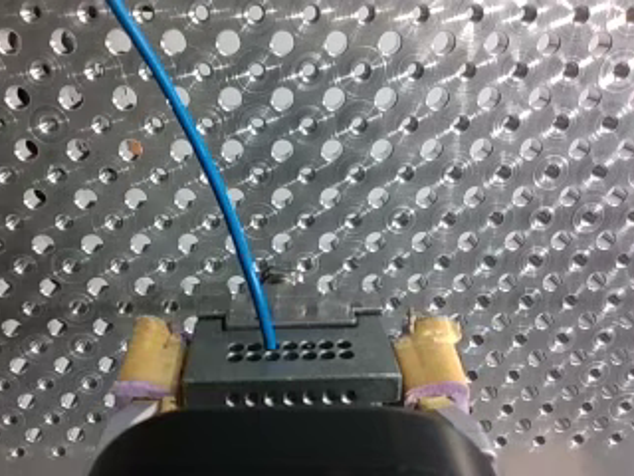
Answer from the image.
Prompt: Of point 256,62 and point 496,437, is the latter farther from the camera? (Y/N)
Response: Y

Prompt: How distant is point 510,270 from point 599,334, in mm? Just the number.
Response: 57

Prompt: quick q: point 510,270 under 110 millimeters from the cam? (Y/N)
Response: N

